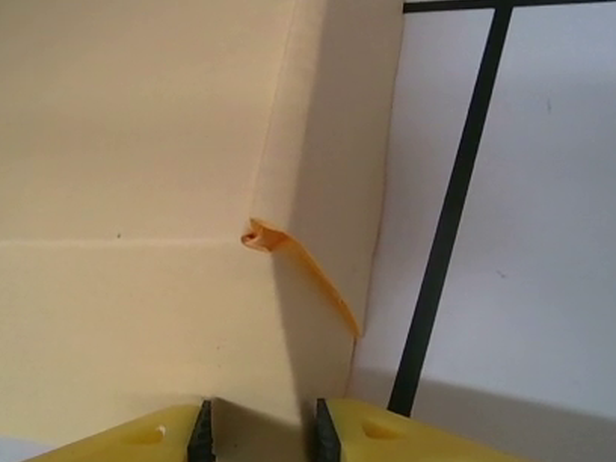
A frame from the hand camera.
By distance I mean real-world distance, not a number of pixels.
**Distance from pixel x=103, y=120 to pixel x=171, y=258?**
35 millimetres

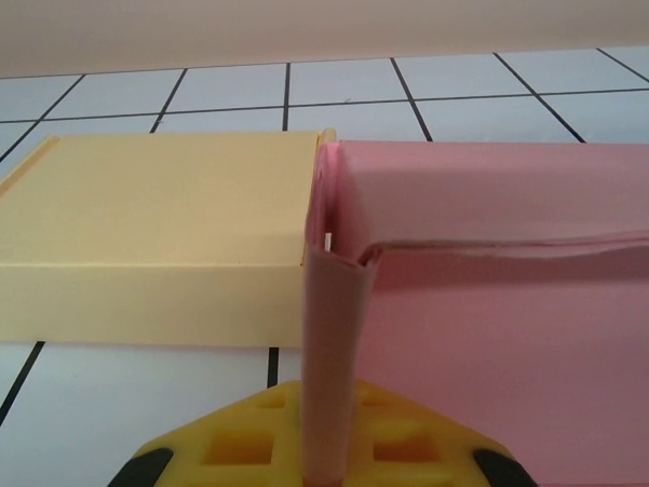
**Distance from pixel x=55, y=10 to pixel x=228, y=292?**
421 millimetres

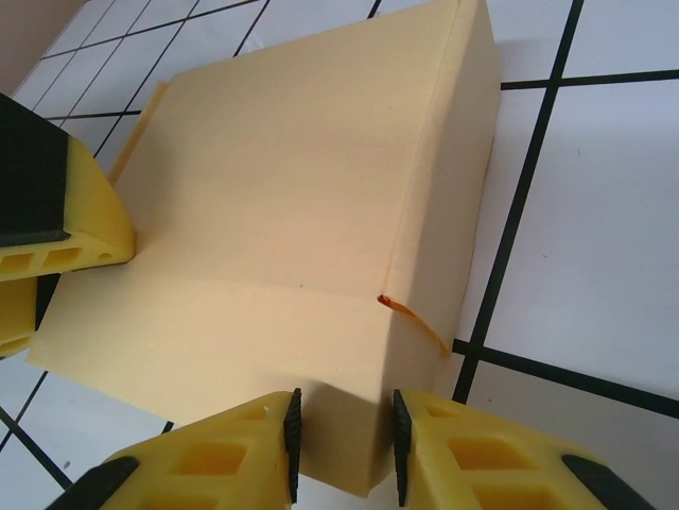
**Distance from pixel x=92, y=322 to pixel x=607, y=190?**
172 millimetres

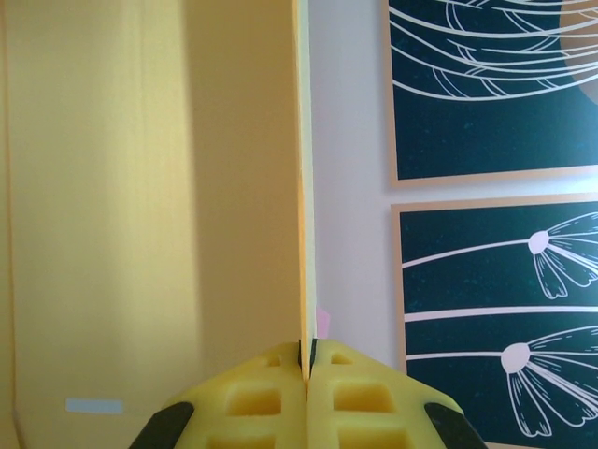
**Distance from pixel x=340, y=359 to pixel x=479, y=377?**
489 millimetres

